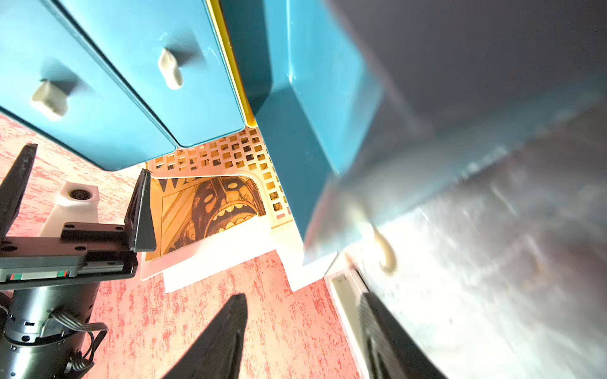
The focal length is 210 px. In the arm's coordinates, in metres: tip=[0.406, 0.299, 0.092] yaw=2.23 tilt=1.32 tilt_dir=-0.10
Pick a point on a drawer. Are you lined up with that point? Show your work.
Drawer: at (131, 28)
Spot straight below the gripper: (451, 241)
Error right in the image ≈ -0.171 m
Error up in the image ≈ 0.012 m
Image right, in the arm's axes = (cos(yaw), sin(yaw)) = (cos(2.23), sin(2.23)) = (-0.612, 0.790)
Image up, in the arm's axes = (-sin(yaw), cos(yaw)) = (-0.790, -0.612)
Move = error right × image right + error up × image up = -0.171 × (-0.612, 0.790) + 0.012 × (-0.790, -0.612) = (0.095, -0.142) m
Goal = tip + move = (0.406, 0.299) + (0.095, -0.142) = (0.501, 0.157) m
Length of the move = √(0.095² + (-0.142)²) = 0.171 m
Lined up (within 0.02 m)? 0.171 ≥ 0.02, so no
